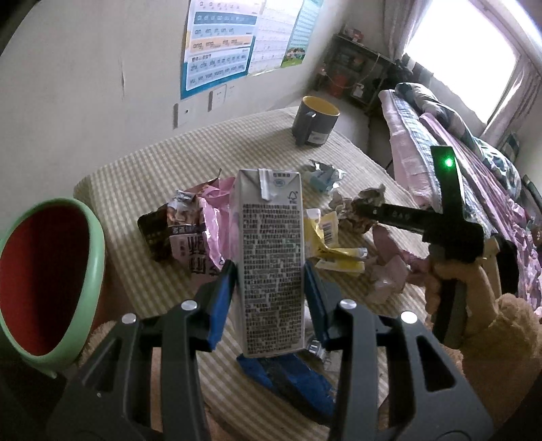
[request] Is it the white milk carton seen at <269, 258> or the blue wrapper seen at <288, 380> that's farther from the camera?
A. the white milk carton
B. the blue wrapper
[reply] B.
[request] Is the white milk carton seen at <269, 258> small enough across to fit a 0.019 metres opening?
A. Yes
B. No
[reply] B.
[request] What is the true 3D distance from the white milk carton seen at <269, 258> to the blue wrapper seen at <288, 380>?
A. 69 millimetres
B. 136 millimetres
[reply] B.
